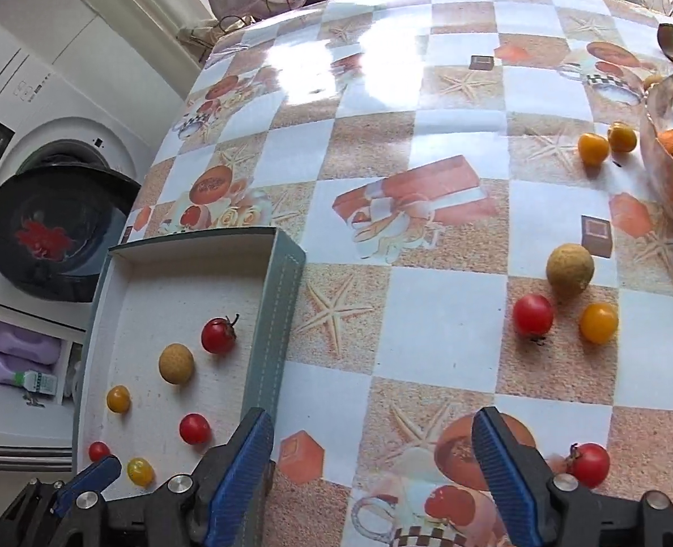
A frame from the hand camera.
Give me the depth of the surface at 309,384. Around 19.6 cm.
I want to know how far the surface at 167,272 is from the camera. Around 28.1 cm.
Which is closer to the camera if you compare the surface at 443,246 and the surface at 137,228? The surface at 443,246.
